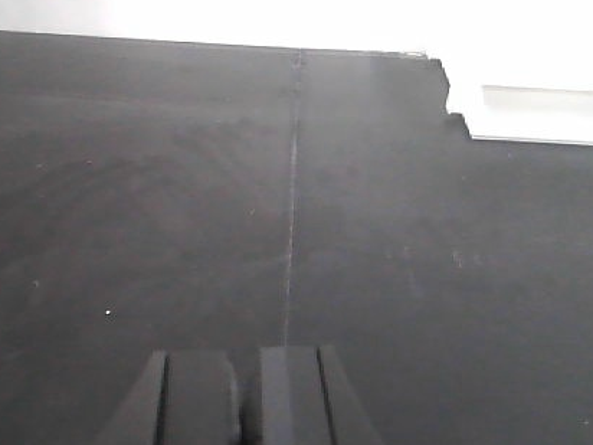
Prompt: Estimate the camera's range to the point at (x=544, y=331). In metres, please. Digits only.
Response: 0.376

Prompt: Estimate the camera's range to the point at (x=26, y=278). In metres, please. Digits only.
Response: 0.381

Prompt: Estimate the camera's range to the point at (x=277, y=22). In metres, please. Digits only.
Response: 0.738

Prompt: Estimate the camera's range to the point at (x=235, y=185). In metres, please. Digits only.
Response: 0.487

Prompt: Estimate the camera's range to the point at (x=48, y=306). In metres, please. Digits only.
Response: 0.363

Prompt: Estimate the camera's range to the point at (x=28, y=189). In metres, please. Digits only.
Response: 0.464

